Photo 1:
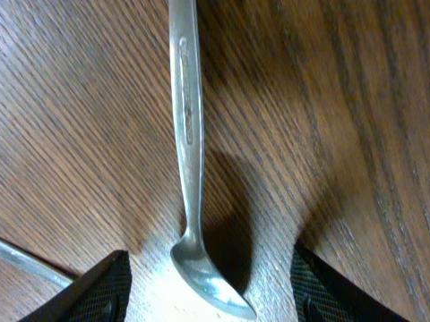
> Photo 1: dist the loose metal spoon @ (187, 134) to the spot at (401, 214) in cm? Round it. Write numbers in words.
seven centimetres
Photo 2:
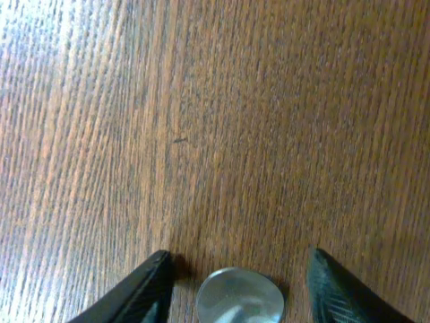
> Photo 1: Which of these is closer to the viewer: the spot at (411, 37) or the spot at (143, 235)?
the spot at (411, 37)
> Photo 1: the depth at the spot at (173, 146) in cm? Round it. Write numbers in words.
eight centimetres
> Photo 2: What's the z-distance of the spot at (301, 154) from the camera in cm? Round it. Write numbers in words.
ten centimetres
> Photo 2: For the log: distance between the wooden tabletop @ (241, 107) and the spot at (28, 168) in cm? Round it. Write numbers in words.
seven centimetres
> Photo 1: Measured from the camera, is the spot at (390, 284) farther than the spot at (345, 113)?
yep
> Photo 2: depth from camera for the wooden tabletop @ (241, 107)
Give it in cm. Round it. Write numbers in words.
ten centimetres
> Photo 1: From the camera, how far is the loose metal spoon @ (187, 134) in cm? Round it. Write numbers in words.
eight centimetres
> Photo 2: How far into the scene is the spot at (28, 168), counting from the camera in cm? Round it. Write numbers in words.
ten centimetres
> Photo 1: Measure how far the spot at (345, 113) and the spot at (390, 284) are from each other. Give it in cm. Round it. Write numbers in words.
six centimetres
